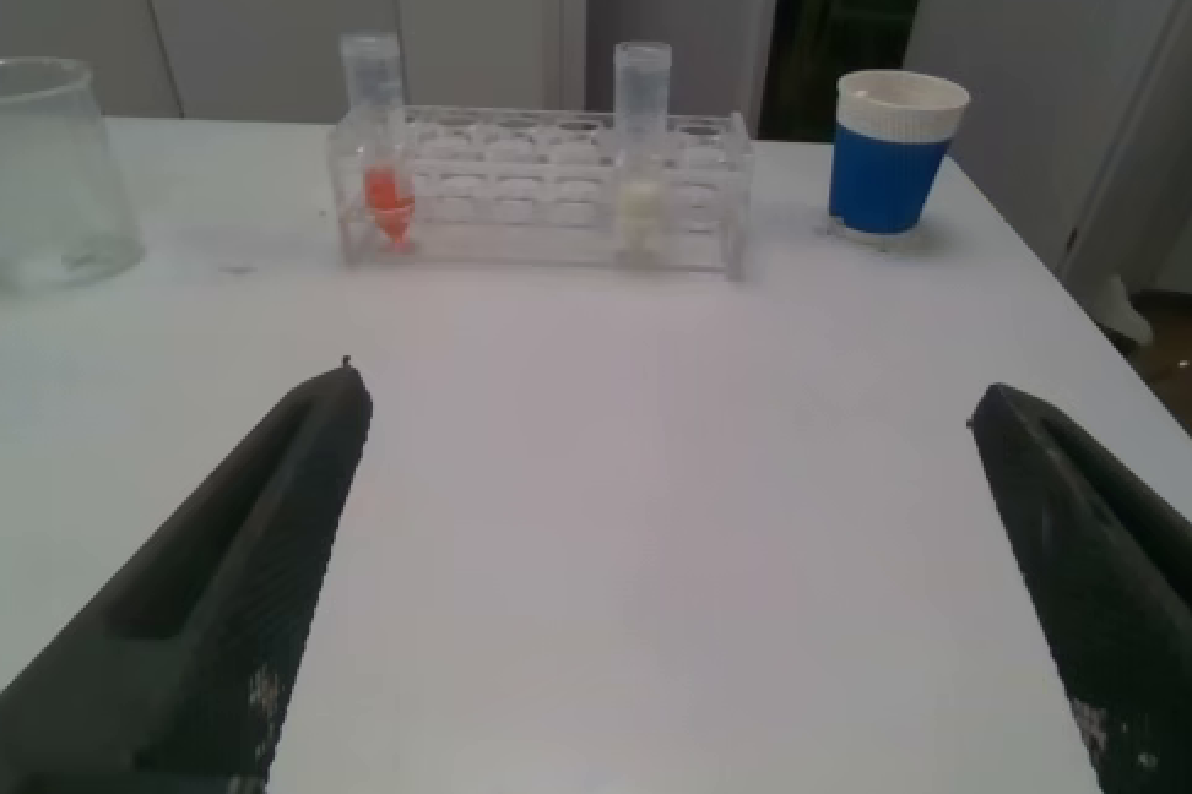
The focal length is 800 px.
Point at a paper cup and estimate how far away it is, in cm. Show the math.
Position in the image: (901, 109)
Endpoints: (890, 236), (905, 72)
Span in the image = √((905 − 890)² + (236 − 72)²) = 165 px
Physical span ≈ 10.3 cm
Depth = focal length × physical span ÷ span in the image = 800 × 10.3 ÷ 165 = 49.9 cm
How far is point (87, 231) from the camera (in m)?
0.44
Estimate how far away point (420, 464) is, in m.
0.34
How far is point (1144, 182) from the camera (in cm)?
152.5
